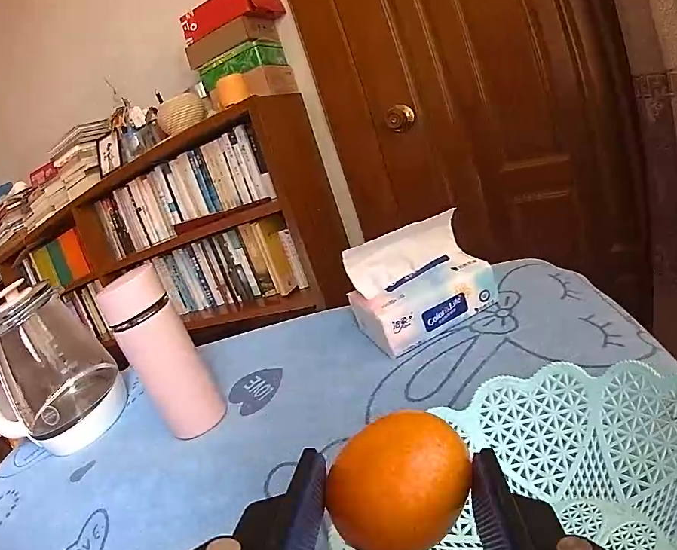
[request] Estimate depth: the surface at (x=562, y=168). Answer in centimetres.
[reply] 105.8cm.
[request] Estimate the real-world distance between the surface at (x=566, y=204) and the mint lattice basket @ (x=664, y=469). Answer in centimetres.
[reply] 103.1cm.
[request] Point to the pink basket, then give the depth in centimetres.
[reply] No pink basket in this image.
